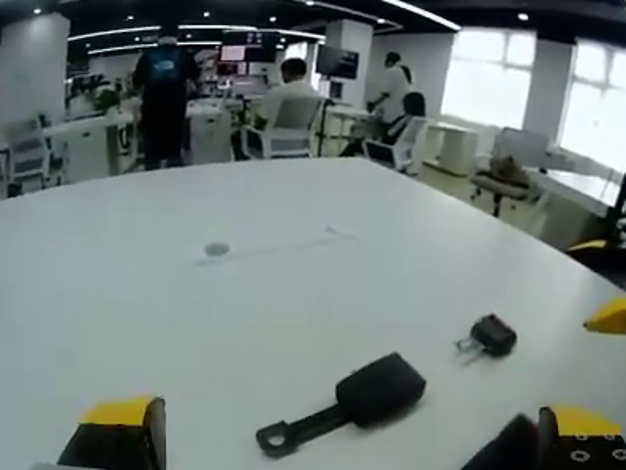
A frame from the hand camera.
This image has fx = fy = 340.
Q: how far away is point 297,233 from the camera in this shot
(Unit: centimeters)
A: 62.0
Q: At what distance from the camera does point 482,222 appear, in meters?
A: 0.763
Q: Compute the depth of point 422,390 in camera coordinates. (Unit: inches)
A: 10.8
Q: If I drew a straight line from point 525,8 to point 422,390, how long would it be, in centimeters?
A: 436.8
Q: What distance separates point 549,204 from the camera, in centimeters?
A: 200.4
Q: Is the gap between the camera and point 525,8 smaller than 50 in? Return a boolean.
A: False
